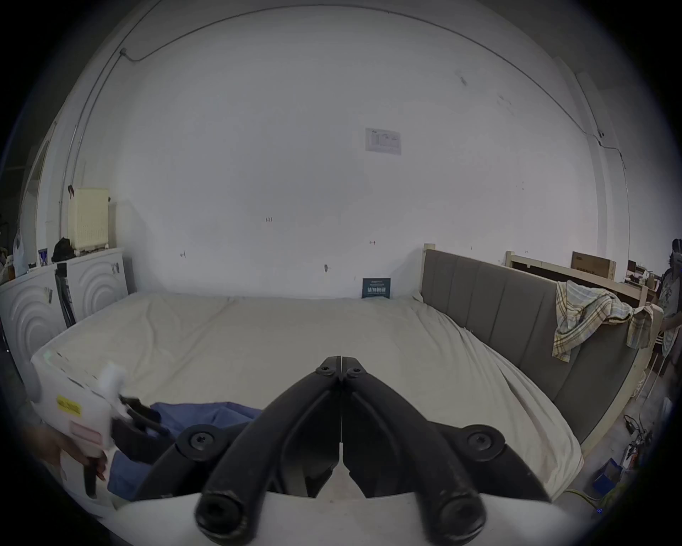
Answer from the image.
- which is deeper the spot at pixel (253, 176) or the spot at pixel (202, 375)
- The spot at pixel (253, 176)
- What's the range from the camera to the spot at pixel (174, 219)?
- 103.7 centimetres
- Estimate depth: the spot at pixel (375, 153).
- 107.1 centimetres
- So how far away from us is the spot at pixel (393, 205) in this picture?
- 114.6 centimetres
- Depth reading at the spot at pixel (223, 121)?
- 92.8 centimetres
